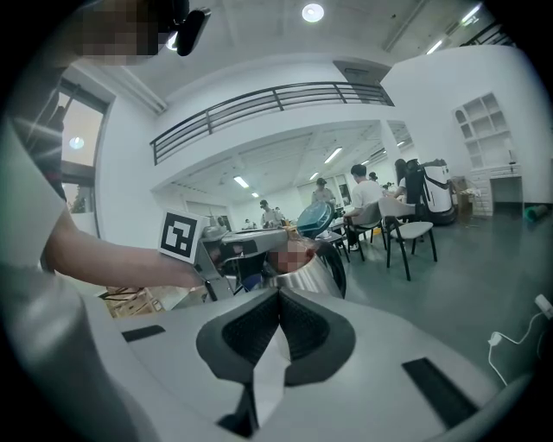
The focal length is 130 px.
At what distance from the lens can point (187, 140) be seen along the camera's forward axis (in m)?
2.346

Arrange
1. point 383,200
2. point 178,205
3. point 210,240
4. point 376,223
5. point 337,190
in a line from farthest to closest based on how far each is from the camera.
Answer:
point 337,190, point 178,205, point 376,223, point 383,200, point 210,240

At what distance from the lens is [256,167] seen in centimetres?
401.3

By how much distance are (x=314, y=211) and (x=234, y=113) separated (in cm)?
331.9

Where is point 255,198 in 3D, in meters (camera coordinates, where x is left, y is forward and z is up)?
(1.119, 6.030, 1.055)

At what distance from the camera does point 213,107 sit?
7.418 ft

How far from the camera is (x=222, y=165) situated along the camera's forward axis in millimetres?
3106

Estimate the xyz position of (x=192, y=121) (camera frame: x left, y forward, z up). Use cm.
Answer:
(206.5, 230.8, 238.5)

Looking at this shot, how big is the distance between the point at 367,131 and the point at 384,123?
45.58 inches

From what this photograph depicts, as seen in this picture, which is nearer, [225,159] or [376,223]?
[376,223]

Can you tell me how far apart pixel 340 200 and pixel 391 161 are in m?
3.688

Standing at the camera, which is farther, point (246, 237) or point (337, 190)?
point (337, 190)

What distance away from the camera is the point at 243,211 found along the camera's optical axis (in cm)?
606.7

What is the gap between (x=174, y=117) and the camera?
2.394m

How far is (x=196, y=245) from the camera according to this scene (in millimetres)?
147

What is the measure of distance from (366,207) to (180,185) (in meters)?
4.522

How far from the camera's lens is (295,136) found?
2.895 m

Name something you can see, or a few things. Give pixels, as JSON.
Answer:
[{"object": "kettle", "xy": [307, 274]}]
